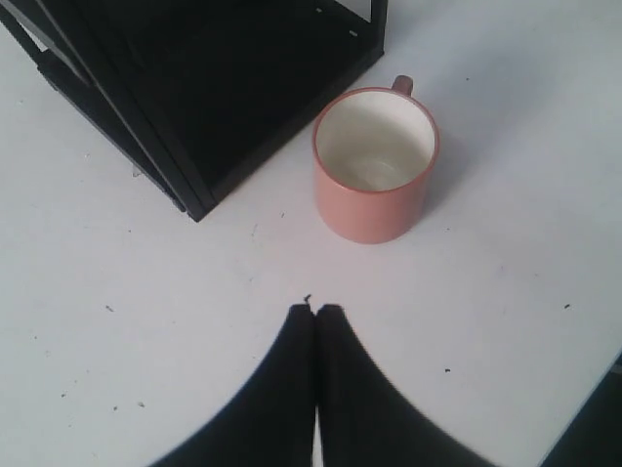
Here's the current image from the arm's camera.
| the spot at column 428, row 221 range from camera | 0.371 metres. |
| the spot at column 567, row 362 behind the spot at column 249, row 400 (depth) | 0.246 metres. |
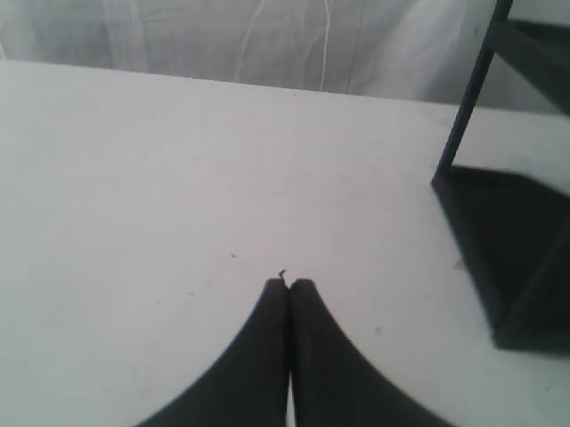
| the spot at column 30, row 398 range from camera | 0.239 metres. |
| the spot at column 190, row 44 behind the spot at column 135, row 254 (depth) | 0.371 metres. |
